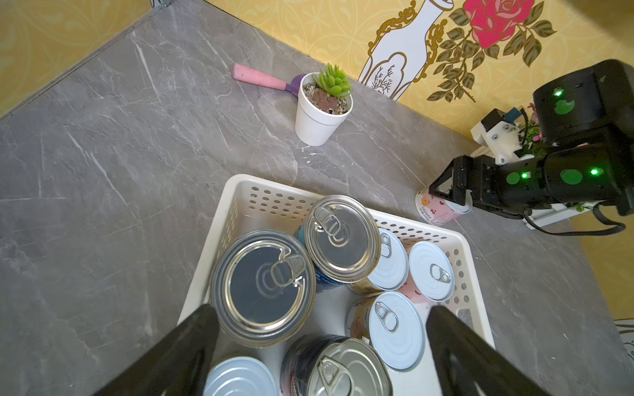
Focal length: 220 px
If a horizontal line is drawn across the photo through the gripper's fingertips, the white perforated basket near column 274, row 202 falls above it.
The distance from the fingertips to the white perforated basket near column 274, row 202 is 8 in.
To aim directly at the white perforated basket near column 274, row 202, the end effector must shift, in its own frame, down.
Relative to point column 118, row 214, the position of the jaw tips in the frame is lower.
